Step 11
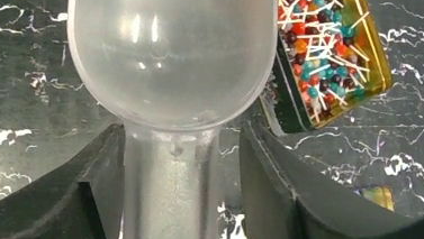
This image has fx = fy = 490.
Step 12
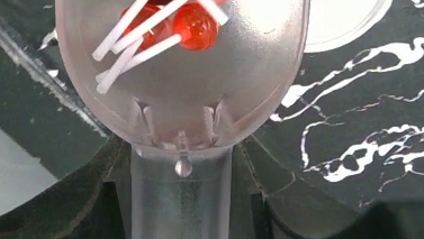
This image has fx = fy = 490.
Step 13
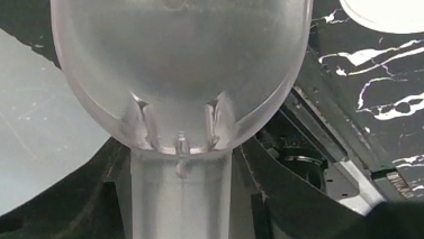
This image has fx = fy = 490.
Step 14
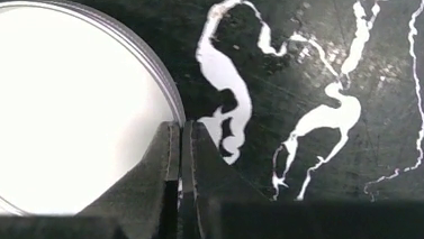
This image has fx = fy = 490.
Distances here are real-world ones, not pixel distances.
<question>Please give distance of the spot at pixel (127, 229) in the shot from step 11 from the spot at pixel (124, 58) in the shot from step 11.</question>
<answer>Around 4.8cm</answer>
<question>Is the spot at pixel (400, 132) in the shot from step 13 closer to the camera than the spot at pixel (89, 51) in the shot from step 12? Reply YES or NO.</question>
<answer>NO</answer>
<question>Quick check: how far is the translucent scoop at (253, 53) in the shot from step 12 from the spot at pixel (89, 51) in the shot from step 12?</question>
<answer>Around 4.1cm</answer>
